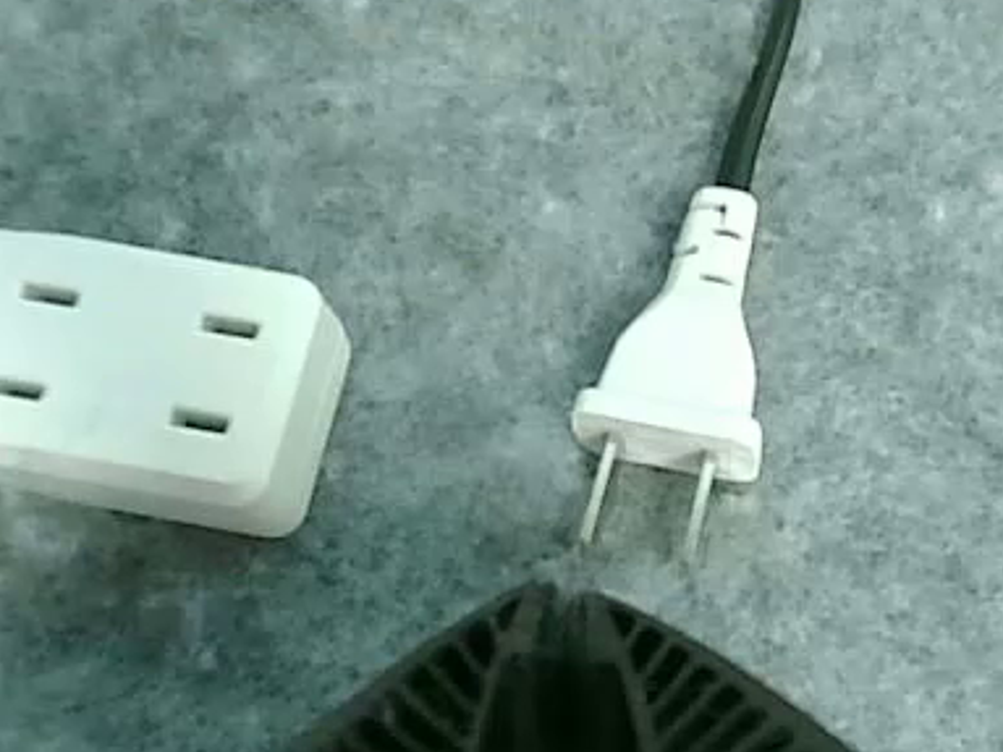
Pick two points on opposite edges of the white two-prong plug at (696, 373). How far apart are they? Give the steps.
Real size ≈ 1.9 cm
Endpoints: (599, 375), (754, 372)
Size in pixels = √((754 - 599)² + (375 - 372)²) = 155 px
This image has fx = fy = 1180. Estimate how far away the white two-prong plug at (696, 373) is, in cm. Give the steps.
Depth = focal length × real size / size in pixels = 1180 × 1.9 / 155 = 14.5 cm
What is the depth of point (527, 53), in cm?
17.4
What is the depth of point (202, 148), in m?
0.167
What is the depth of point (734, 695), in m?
0.107
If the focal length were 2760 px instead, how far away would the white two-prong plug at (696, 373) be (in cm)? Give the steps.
Depth = focal length × real size / size in pixels = 2760 × 1.9 / 155 = 33.8 cm
